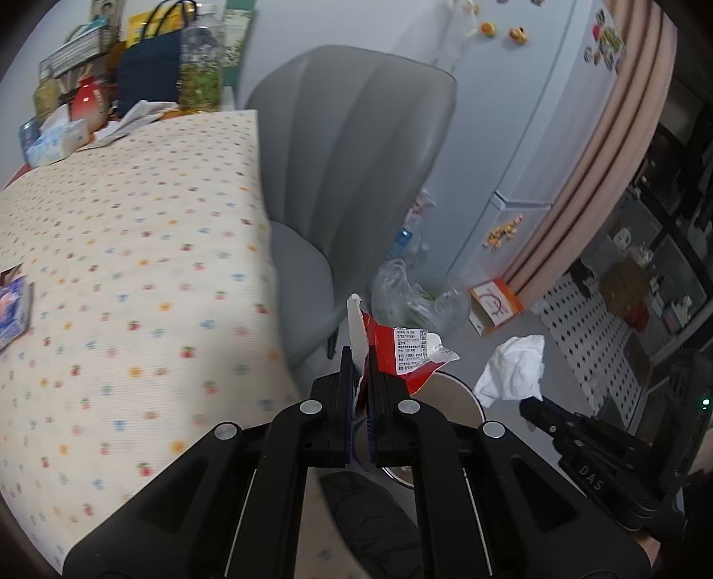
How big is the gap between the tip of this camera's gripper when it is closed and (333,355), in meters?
0.829

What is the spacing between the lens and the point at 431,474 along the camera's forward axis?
0.159ft

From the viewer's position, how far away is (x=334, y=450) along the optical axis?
63 millimetres

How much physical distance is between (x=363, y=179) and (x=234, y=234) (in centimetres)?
33.7

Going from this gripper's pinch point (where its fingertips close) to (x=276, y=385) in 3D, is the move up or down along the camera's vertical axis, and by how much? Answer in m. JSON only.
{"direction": "down", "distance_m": 0.020}

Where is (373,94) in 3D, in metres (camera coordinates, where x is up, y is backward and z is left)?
(0.364, -0.431, -0.033)

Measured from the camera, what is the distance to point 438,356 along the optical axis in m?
0.144

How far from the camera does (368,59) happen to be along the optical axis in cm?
43.1

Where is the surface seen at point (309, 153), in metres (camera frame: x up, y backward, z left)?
(0.286, -0.544, 0.101)

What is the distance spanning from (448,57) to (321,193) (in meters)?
0.720

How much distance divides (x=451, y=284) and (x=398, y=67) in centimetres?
69.0

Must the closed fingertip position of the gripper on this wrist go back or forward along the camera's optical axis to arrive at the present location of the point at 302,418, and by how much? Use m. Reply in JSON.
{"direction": "back", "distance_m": 0.060}

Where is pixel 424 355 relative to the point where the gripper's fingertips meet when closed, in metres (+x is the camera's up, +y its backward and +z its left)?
(-0.003, -0.010, -0.037)

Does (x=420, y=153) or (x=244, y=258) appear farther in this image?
(x=420, y=153)

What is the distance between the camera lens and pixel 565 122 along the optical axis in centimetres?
54.4

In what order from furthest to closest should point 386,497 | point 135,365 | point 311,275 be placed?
point 311,275, point 386,497, point 135,365

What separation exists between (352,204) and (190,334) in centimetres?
42.2

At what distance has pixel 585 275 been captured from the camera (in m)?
1.803

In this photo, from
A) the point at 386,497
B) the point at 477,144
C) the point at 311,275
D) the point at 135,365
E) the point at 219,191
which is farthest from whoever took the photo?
the point at 477,144

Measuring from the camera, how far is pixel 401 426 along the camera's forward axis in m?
0.071

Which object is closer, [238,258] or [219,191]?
[238,258]

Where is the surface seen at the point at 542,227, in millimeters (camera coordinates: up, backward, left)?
(257, -1004, -837)

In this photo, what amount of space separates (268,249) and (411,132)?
29.6 cm

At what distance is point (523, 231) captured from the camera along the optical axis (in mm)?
970

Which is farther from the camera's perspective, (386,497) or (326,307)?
(326,307)

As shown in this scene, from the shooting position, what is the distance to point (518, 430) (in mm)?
852

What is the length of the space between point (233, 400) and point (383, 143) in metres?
0.446
